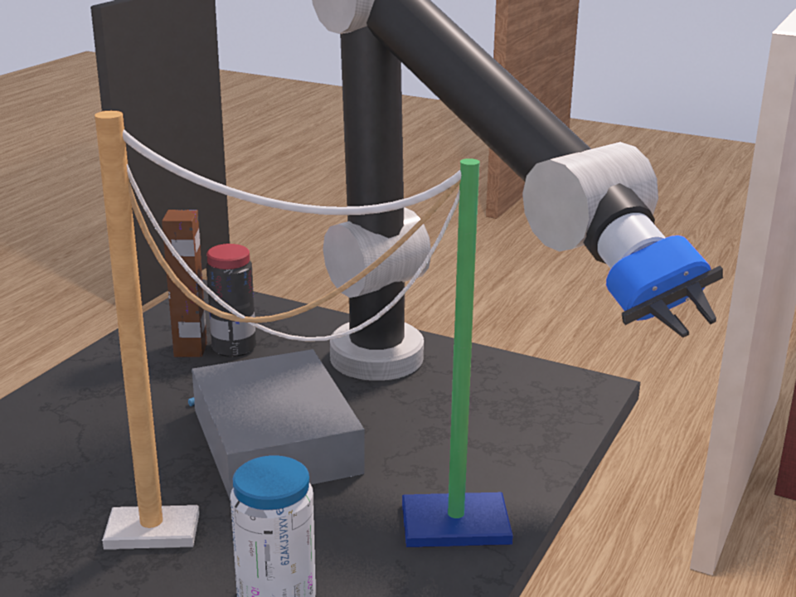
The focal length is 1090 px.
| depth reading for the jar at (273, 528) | 1.0 meters |
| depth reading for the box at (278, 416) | 1.2 meters |
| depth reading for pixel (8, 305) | 3.7 meters |
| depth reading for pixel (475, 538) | 1.1 meters |
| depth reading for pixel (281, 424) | 1.2 meters |
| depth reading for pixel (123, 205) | 1.0 meters |
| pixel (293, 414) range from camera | 1.3 meters |
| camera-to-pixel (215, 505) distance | 1.2 meters |
